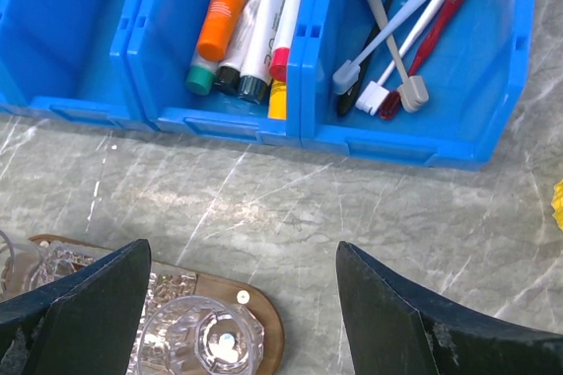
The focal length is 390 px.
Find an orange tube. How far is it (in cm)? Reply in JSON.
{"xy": [226, 6], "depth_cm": 39.2}
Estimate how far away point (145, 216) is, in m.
0.418
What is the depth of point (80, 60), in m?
0.470
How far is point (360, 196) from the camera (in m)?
0.374
